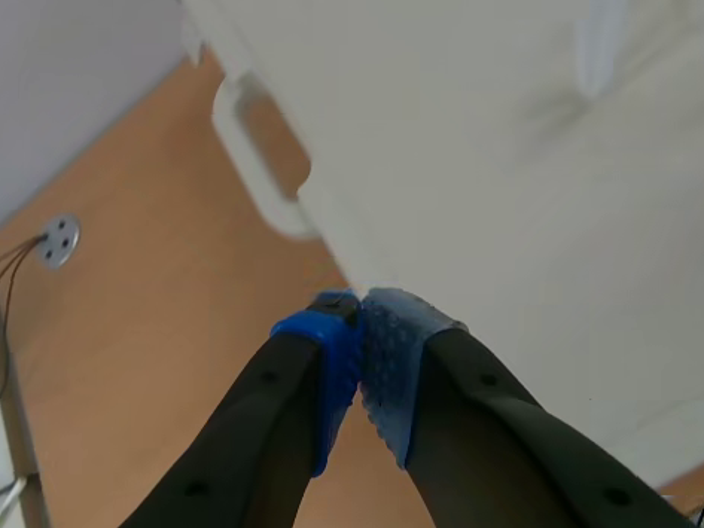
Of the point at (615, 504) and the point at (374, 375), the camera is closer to the point at (615, 504).
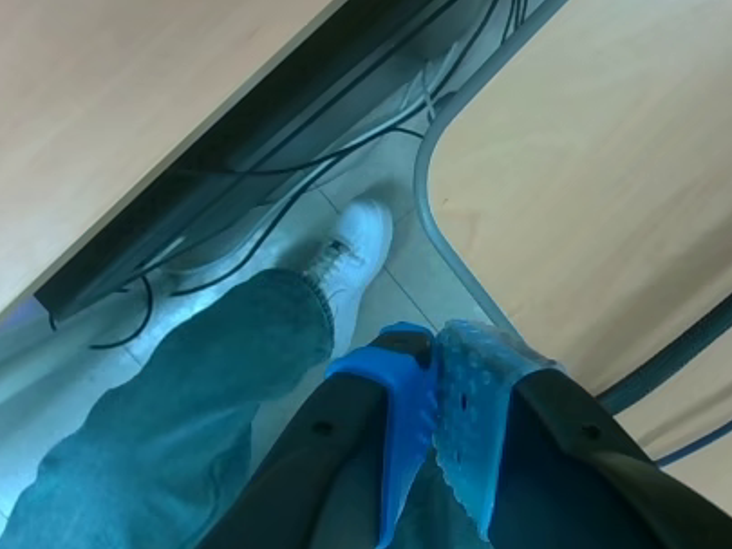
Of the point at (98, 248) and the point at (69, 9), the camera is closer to the point at (69, 9).
